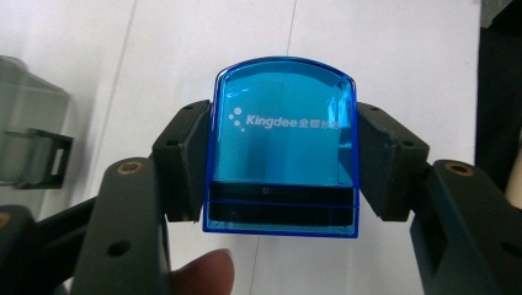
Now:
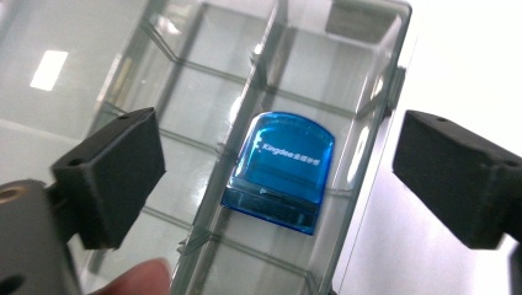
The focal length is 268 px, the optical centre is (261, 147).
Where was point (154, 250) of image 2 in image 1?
out of view
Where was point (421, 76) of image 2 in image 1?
[122, 119]
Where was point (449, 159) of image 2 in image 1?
on the gripper
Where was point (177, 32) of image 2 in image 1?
out of view
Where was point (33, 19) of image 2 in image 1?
out of view
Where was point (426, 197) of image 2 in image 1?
on the gripper
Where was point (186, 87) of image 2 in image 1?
out of view
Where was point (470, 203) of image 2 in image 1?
on the gripper
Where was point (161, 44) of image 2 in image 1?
out of view
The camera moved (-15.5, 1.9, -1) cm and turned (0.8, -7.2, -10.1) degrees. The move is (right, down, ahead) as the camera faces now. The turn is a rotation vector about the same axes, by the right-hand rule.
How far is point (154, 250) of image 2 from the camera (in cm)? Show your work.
In image 1: out of view, so can't triangulate
Depth ≈ 15.9 cm
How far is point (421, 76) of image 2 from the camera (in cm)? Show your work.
In image 1: (122, 119)
Lens distortion: small
Corrected for the turn = (122, 119) rotated by (-0.8, 7.2, 10.1) degrees = (169, 104)
Shift in x = 169 - 421 = -252 px
Pixels from centre = 169 - 261 = -92 px
Depth = (focal length × move right - pixels from centre × move ahead) / shift = (268 × (-15.5) - (-92) × (-1)) / (-252) = (-4154 - 92) / (-252) = -4246 / (-252) = 16.8 cm
